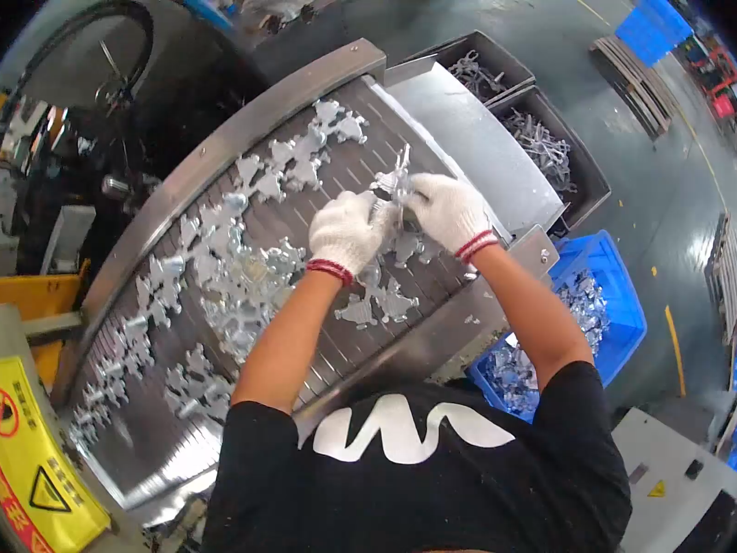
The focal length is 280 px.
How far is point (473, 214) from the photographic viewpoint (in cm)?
38.3

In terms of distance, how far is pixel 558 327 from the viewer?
0.934 feet

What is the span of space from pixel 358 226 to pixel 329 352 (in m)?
0.26

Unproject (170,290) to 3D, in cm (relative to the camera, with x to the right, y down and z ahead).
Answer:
(-43.5, 2.4, 51.0)

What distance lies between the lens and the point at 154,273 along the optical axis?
50.6 centimetres

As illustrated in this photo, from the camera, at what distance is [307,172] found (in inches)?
20.11

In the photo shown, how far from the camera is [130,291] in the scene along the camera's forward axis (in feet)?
1.66

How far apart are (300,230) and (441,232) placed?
26.6cm

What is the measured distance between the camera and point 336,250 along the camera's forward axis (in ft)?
1.28

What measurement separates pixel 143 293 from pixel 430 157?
0.70 metres

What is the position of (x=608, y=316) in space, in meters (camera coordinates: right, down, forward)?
(0.767, 0.113, 0.652)

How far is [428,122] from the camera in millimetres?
748

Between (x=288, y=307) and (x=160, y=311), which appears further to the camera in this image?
(x=160, y=311)

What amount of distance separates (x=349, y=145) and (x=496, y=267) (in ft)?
1.19

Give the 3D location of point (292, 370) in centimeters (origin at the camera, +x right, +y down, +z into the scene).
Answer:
(-9.8, 11.9, 33.6)

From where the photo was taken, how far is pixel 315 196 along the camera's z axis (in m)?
0.52

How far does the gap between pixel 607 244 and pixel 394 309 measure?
0.59 meters

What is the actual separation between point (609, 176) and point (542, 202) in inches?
73.78

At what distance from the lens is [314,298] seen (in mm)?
374
